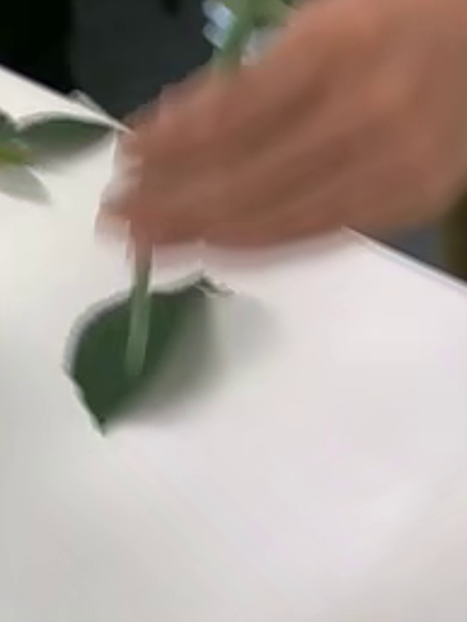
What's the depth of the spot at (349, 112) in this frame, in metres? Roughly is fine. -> 0.28
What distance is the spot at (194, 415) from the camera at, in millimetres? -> 494
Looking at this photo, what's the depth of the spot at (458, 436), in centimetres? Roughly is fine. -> 47
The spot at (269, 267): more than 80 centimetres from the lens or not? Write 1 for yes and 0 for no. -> 0
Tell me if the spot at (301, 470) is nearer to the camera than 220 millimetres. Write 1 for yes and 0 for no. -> 0
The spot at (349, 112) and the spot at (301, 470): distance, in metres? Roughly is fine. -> 0.23
